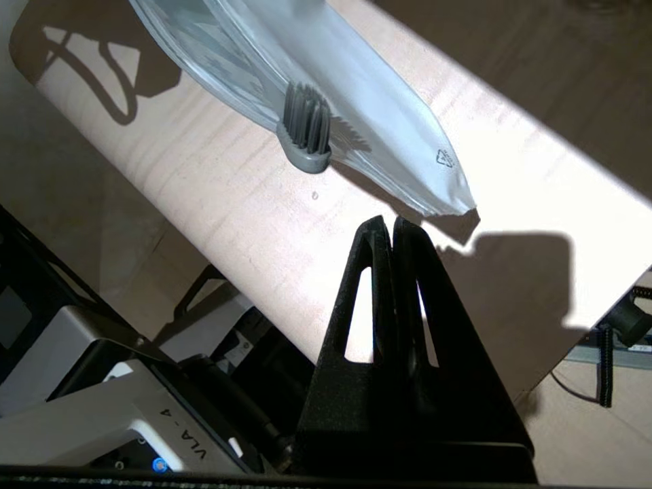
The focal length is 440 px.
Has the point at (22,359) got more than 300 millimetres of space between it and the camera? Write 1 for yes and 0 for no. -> 1
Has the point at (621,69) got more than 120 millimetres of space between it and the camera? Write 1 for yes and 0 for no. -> 1
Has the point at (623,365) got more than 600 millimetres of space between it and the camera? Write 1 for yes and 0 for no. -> 1
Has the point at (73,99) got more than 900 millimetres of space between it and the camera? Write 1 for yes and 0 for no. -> 0
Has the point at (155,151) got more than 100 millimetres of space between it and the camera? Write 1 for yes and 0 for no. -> 1
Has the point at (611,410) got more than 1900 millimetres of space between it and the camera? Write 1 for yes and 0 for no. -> 0
